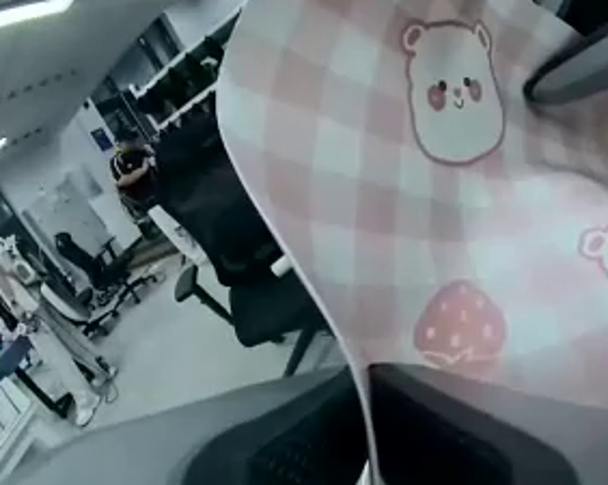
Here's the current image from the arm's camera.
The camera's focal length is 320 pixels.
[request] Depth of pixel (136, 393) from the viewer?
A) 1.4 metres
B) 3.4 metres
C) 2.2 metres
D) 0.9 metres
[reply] C
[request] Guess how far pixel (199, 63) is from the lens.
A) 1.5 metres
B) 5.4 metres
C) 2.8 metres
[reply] C
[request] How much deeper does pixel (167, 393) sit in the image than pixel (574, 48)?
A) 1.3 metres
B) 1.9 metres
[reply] B
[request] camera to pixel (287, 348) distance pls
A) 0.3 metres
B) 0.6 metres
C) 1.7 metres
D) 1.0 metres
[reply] C
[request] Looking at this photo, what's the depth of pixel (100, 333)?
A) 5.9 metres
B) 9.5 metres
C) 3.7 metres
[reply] C
